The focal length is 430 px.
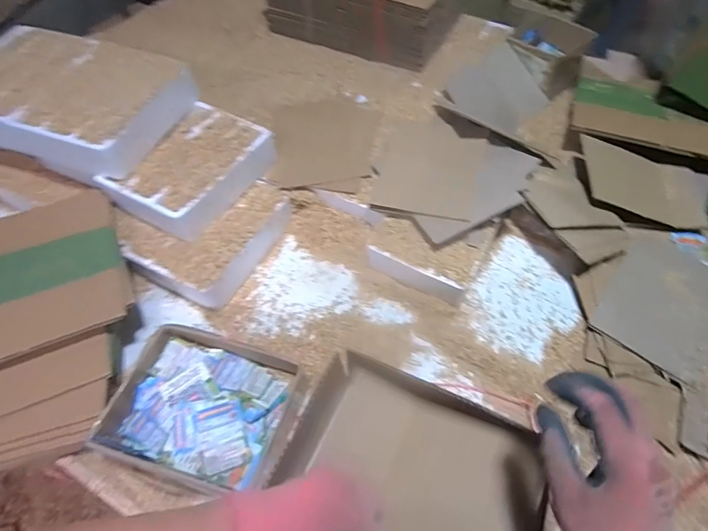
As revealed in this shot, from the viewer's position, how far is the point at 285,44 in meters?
1.033

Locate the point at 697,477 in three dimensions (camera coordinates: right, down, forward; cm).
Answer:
(47.0, 28.8, 55.8)

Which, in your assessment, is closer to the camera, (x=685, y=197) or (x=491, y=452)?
(x=491, y=452)

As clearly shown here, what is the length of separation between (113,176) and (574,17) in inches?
71.55

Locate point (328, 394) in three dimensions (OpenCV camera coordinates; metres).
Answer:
(-0.025, 0.141, 0.480)

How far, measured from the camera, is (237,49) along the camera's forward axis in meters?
1.030

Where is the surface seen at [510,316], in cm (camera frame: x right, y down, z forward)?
(27.2, 8.6, 71.6)

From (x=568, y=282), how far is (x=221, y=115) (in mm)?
713

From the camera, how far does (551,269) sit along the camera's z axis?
29.86 inches

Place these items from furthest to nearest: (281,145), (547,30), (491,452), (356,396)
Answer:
(547,30) → (281,145) → (356,396) → (491,452)

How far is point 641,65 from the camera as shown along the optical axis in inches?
37.80

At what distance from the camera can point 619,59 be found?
938mm

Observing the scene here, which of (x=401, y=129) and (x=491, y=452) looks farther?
(x=401, y=129)

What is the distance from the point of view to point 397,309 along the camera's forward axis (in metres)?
0.733

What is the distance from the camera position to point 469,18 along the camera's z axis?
43.24 inches

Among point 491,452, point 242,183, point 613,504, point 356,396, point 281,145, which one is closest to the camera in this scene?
point 613,504

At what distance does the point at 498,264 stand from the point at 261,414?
1.561 feet

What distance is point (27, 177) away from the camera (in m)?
0.859

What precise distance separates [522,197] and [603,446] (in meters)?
0.521

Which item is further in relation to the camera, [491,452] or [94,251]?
[94,251]

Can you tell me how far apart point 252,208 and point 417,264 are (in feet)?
1.028

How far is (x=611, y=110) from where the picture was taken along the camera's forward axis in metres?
0.883

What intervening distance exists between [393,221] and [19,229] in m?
0.606
